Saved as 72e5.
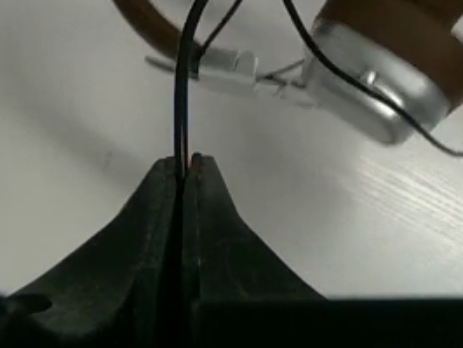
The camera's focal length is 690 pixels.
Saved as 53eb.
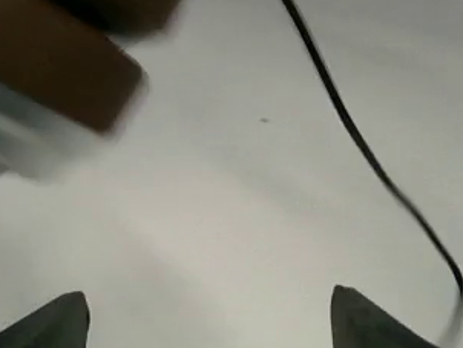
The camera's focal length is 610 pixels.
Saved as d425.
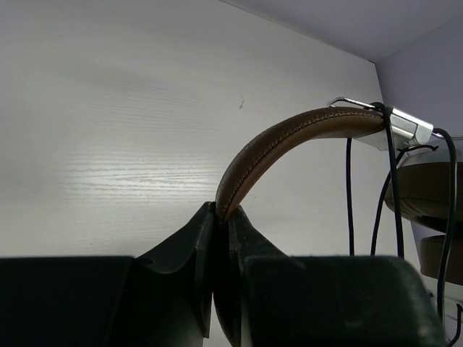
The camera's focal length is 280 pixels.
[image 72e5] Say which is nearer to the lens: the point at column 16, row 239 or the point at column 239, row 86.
the point at column 239, row 86
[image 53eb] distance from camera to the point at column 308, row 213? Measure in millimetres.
513 mm
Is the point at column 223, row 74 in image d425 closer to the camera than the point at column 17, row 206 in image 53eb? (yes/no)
yes
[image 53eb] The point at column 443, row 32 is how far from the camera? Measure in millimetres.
576 mm
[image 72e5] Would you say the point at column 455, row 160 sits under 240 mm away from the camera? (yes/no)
no
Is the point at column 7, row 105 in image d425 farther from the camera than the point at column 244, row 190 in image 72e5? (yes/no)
no
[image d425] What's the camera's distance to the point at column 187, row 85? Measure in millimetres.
402 mm
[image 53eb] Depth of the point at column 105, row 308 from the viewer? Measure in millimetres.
546 mm
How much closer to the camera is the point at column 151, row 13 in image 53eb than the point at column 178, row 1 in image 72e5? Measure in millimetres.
296 mm
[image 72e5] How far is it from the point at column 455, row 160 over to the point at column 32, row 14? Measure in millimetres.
314 mm
